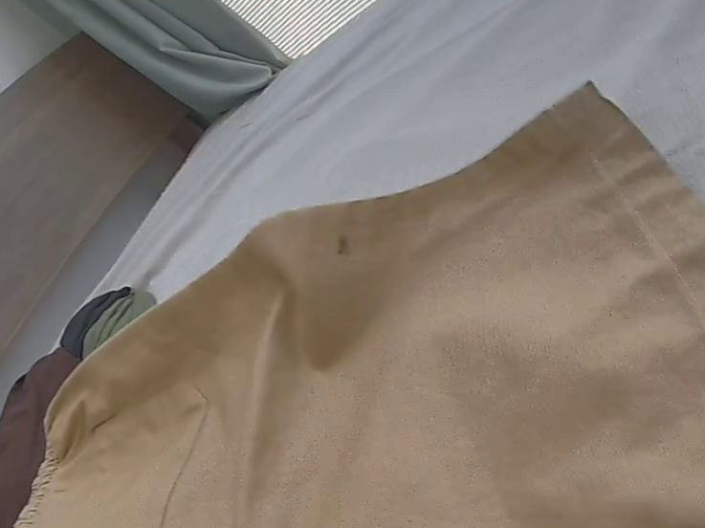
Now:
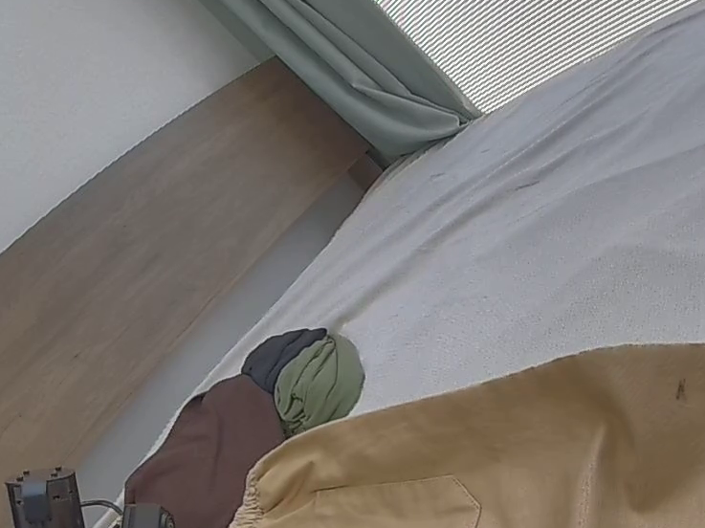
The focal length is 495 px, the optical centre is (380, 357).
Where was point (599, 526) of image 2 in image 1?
[273, 386]
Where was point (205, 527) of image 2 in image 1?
[22, 491]
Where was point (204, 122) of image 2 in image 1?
[13, 108]
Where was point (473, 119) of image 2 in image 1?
[283, 67]
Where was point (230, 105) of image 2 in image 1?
[38, 87]
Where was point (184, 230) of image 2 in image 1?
[4, 220]
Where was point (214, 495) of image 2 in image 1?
[33, 463]
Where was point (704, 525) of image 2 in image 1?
[373, 368]
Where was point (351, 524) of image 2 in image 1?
[120, 450]
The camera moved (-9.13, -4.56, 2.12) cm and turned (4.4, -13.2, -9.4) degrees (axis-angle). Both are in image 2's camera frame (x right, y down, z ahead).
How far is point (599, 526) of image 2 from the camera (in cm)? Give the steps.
Match in image 1: (273, 386)
Lens distortion: too large to triangulate
Depth by eye ≈ 19.3 cm
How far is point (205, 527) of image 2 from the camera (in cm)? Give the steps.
Match in image 1: (22, 491)
Lens distortion: too large to triangulate
Depth by eye ≈ 45.2 cm
